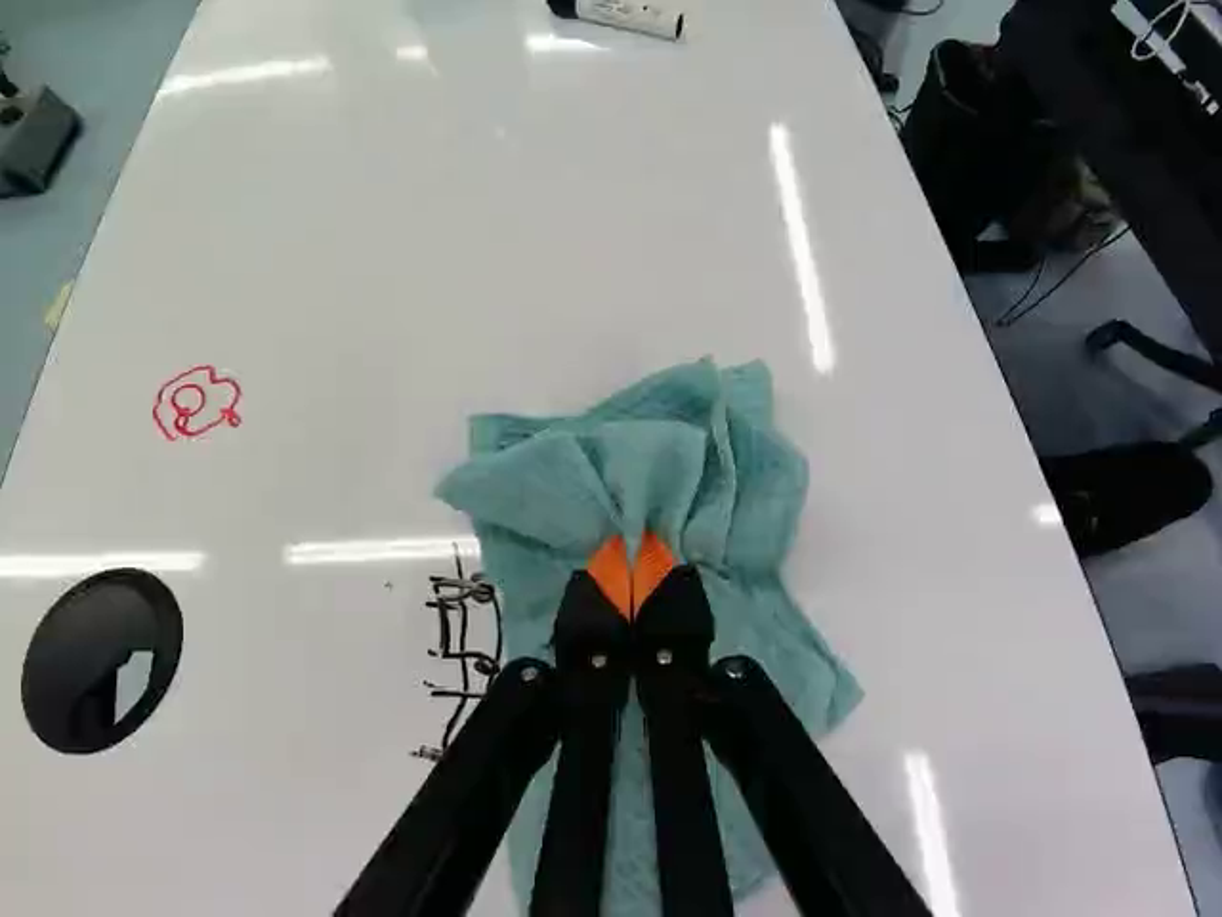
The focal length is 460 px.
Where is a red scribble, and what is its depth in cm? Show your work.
Pixel: (197, 400)
Edges: (154, 412), (239, 390)
Apparent size = sqrt((239 - 154)^2 + (412 - 390)^2) = 88 px
Real size: about 5.4 cm
Distance = focal length * real size / apparent size = 460 * 5.4 / 88 = 28.2 cm
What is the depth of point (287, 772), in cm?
20.3
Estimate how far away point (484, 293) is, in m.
0.291
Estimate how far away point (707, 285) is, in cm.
29.2
